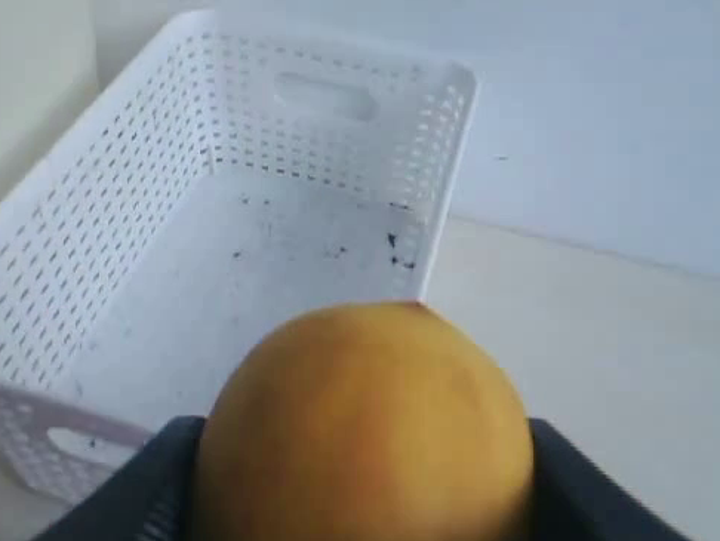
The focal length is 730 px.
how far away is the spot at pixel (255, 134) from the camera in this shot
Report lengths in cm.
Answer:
about 38 centimeters
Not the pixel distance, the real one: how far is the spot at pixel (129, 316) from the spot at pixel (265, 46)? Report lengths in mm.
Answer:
about 141 millimeters
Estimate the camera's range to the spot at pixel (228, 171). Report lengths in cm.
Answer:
about 40 centimeters
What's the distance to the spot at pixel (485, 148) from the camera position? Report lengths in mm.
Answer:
about 363 millimeters
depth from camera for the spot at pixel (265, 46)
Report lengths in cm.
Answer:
about 35 centimeters
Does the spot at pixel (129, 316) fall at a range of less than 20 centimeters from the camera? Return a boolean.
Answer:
false
